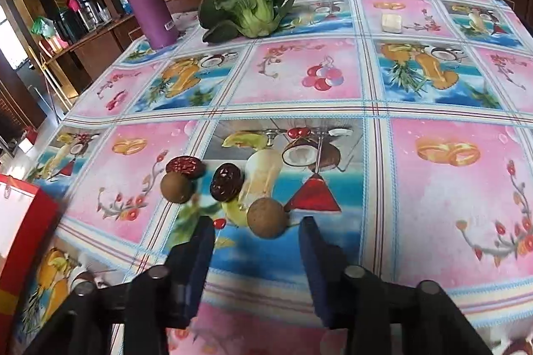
Input: Checking: how far is the brown round fruit at column 267, row 217 from my camera right now in m?
Output: 0.135
Input: Set the gripper width for the brown round fruit at column 267, row 217: how wide is it in m?
Output: 0.022
Input: Need depth of the leafy green vegetable at column 253, row 7 from the camera. Report lengths in m.
Output: 0.297
